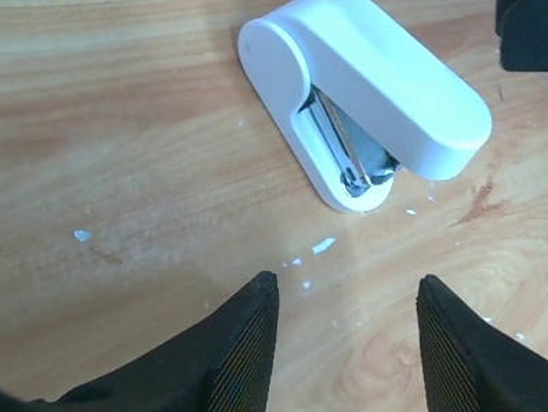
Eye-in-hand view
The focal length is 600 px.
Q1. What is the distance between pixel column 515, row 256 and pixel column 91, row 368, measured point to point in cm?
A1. About 16.2 centimetres.

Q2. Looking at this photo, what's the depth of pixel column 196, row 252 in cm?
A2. About 16.4 centimetres.

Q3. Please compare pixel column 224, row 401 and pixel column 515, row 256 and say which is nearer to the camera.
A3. Pixel column 224, row 401.

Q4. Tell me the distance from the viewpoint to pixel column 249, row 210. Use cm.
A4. About 17.2 centimetres.

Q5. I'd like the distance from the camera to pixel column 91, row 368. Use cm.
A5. About 14.9 centimetres.

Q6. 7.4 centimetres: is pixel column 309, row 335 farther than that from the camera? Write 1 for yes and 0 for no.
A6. 1

